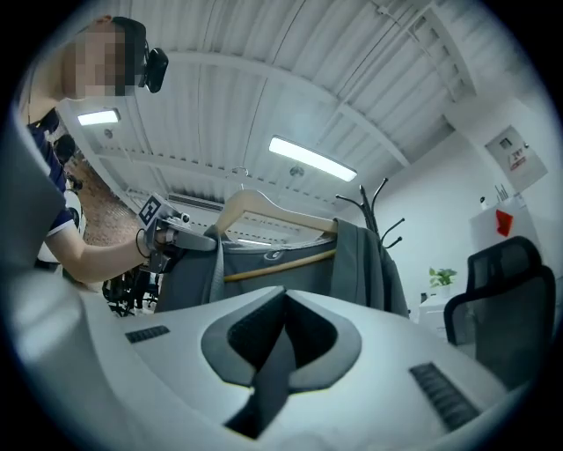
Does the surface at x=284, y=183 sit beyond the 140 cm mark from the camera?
Yes.
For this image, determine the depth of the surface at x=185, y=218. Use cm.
About 26.1 cm.
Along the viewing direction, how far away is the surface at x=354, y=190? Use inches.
About 90.8 in.
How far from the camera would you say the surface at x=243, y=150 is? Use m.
About 1.741 m.
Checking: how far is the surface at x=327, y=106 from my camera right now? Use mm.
About 1108 mm.
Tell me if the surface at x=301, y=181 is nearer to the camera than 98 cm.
No.
